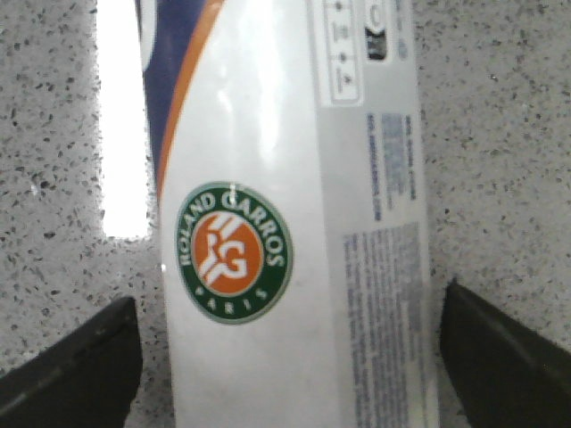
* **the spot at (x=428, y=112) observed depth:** 0.154 meters.
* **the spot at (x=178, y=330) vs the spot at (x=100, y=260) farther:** The spot at (x=100, y=260).
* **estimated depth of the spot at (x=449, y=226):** 0.159 meters.
